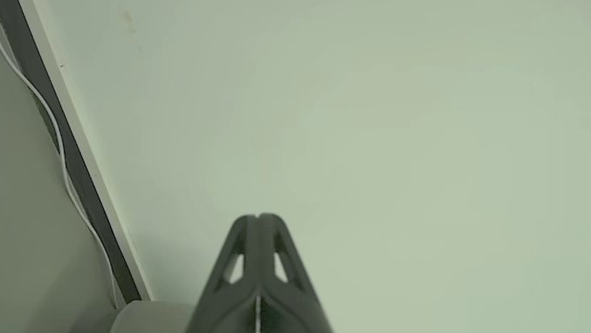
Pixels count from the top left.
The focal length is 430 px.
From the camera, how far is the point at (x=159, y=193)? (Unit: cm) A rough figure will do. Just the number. 74
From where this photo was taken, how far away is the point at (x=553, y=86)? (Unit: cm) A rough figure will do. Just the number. 57
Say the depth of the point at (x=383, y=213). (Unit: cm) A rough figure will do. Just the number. 72
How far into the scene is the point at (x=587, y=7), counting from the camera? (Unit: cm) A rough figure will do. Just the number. 52
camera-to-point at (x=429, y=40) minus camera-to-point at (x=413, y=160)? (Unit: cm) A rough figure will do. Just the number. -10
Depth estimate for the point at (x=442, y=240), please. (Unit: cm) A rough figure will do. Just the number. 74
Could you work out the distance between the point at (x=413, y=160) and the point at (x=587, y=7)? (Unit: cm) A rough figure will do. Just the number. 27
